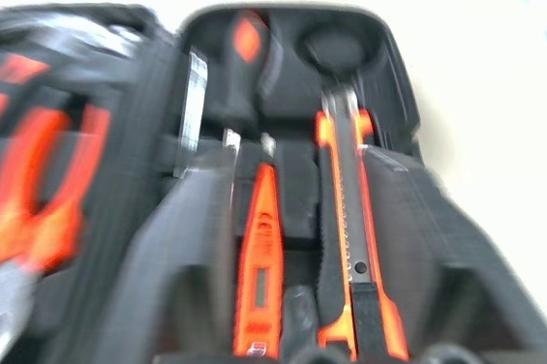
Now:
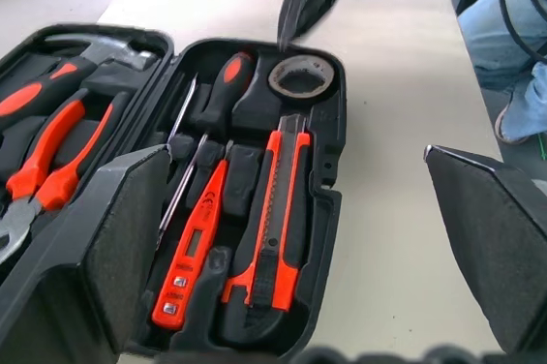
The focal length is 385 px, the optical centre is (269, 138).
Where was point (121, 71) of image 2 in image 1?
[104, 61]
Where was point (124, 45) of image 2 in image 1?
[99, 26]
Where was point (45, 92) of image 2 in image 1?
[9, 104]
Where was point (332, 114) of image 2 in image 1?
[389, 85]
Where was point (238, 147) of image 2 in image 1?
[283, 146]
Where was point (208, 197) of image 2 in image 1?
[263, 220]
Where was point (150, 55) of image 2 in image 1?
[136, 37]
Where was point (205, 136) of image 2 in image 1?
[235, 135]
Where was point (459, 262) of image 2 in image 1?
on the gripper
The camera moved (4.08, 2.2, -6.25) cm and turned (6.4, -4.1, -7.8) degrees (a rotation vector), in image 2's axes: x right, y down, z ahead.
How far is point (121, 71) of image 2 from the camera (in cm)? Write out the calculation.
Match in image 1: (104, 61)
Lens distortion: small
Without the rotation = (104, 61) rotated by (-6.4, 4.1, 7.8) degrees = (147, 87)
Disparity in x = 147 - 121 = 26 px
Pixels from centre = 147 - 269 = -122 px
Depth = (focal length · move right - pixels from centre · move ahead) / disparity = (385 · 4.08 - (-122) · (-6.25)) / 26 = (1570.8 - 762.5) / 26 = 808.3 / 26 = 31.1 cm
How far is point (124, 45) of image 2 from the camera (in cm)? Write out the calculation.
Match in image 1: (99, 26)
Lens distortion: small
Without the rotation = (99, 26) rotated by (-6.4, 4.1, 7.8) degrees = (148, 55)
Disparity in x = 148 - 124 = 24 px
Pixels from centre = 148 - 269 = -121 px
Depth = (focal length · move right - pixels from centre · move ahead) / disparity = (385 · 4.08 - (-121) · (-6.25)) / 24 = (1570.8 - 756.25) / 24 = 814.55 / 24 = 33.9 cm
